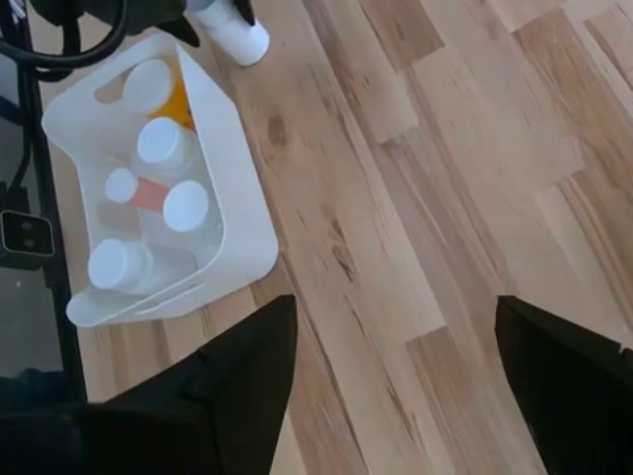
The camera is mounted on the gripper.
Horizontally, the bottle at (136,268) is offset from the gripper to the left.
Compared with the jaws, the white cap at (186,203) is off to the left.
Pointing the fingers straight at the shallow translucent white plastic basket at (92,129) calls for a shift of 23.9 centimeters to the left and 1.6 centimeters up.
